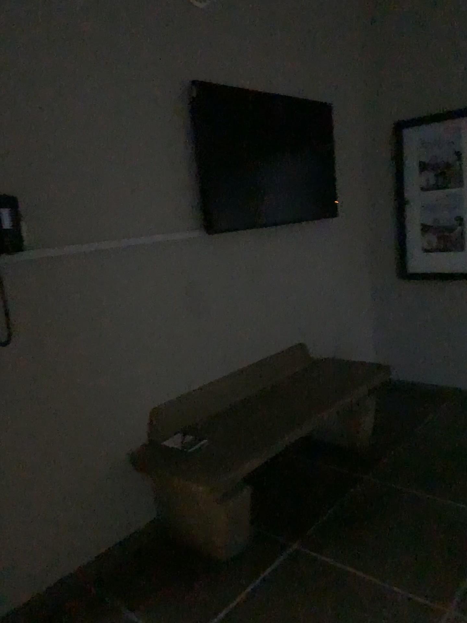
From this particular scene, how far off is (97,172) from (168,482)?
4.69 feet

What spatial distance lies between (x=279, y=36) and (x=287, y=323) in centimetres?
174

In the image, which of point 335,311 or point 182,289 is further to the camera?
point 335,311

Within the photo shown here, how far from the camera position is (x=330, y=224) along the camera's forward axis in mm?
3660

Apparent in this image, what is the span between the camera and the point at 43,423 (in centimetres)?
206

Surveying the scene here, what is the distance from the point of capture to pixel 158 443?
239 centimetres

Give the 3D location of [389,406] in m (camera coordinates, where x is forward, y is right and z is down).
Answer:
(3.68, 1.12, 0.72)

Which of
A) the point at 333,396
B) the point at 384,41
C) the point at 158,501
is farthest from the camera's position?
the point at 384,41

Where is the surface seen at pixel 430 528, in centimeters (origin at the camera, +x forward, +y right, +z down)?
(233, 89, 101)

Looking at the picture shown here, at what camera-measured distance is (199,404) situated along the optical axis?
2.67 meters

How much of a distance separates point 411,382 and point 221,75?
8.67 ft

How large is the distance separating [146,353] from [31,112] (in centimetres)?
113

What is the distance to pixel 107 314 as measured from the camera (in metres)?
2.28

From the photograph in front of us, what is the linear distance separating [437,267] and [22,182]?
2.93 metres

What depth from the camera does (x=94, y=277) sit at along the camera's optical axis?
2217 mm

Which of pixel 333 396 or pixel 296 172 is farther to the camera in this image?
pixel 296 172

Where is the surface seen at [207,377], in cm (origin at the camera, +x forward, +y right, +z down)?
(277, -14, 39)

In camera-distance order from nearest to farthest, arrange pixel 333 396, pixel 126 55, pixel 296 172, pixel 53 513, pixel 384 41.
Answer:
pixel 53 513
pixel 126 55
pixel 333 396
pixel 296 172
pixel 384 41

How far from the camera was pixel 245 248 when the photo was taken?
296cm

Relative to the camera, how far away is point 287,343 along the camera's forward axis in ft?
10.8

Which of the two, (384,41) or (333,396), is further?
(384,41)

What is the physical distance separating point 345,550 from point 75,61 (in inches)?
92.0

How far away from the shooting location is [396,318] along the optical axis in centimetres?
400
